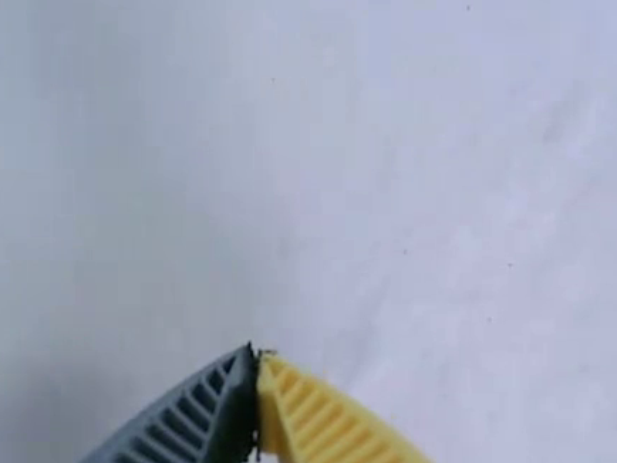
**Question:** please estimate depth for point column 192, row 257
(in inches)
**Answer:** 7.5 inches.

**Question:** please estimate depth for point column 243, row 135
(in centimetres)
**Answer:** 20.8 centimetres.

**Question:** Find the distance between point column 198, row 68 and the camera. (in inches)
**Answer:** 8.6 inches.

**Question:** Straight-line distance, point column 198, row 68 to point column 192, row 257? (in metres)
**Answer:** 0.067 metres.

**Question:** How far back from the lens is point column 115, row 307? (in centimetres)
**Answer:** 18.6 centimetres.

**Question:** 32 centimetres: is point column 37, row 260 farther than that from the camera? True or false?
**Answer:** False.

